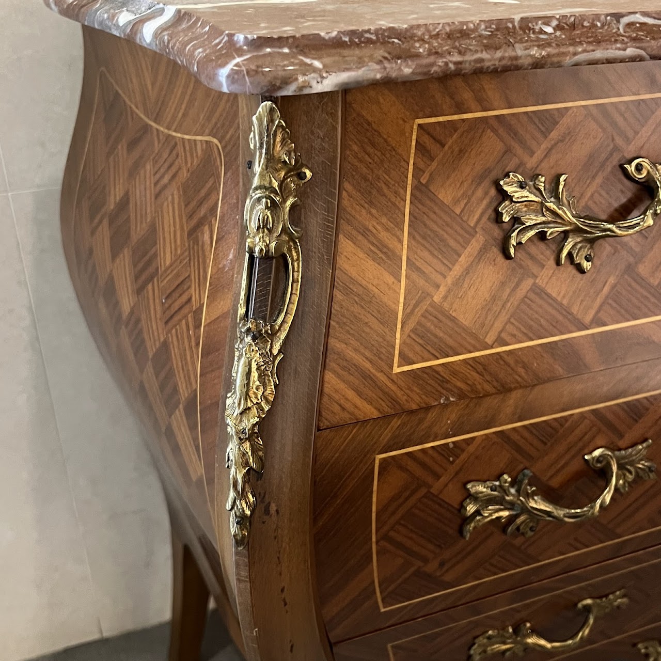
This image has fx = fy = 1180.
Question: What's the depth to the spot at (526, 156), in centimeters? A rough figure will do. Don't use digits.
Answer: Seventy-six centimetres.

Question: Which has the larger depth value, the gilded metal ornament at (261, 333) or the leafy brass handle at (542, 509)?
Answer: The leafy brass handle.

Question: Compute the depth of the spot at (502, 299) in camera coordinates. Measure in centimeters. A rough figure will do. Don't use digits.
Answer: Seventy-nine centimetres.

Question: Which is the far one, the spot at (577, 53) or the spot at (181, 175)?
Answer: The spot at (181, 175).

